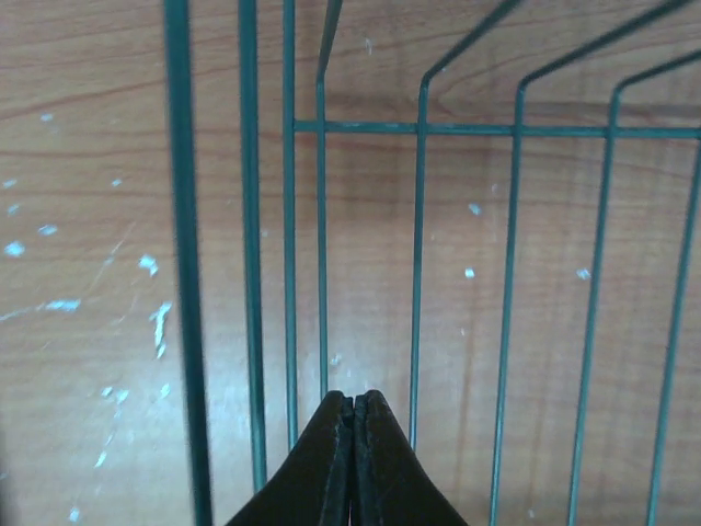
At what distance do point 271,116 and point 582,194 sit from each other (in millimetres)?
111

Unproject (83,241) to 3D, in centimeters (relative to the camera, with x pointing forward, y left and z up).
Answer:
(14.7, 9.2, 0.7)

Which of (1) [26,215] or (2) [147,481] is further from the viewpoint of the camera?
(2) [147,481]

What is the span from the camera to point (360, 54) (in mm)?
137

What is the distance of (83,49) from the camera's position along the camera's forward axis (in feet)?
0.44

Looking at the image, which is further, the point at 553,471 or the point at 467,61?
the point at 553,471

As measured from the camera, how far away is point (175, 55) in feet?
0.44

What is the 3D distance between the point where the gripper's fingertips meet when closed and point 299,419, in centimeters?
7.8

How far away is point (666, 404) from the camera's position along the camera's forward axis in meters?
0.17

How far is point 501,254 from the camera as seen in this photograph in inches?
6.06

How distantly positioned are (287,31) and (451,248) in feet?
0.29

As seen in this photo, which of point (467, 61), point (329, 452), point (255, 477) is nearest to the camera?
point (329, 452)

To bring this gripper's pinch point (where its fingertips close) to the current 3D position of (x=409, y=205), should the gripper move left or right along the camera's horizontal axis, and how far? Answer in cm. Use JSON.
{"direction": "right", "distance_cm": 1.9}

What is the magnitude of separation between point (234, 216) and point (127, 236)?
0.04m

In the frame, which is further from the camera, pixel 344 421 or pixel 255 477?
pixel 255 477

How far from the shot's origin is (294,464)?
2.40 inches

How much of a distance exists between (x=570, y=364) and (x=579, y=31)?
0.12 m

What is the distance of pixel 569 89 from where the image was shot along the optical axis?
142mm

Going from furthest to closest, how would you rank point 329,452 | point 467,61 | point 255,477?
point 255,477 → point 467,61 → point 329,452

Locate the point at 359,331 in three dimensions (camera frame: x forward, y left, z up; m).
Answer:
(0.158, -0.004, -0.026)

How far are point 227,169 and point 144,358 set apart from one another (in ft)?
0.25

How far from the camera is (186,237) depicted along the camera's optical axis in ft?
0.48

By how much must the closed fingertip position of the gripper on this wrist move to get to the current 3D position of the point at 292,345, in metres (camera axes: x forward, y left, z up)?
(0.061, 0.022, 0.002)

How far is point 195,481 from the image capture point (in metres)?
0.17

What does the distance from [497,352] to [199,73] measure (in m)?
0.14

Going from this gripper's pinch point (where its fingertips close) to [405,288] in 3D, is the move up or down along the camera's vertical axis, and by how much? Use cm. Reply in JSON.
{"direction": "up", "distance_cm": 2.3}

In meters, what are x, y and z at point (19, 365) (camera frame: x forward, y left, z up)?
(0.155, 0.121, -0.038)
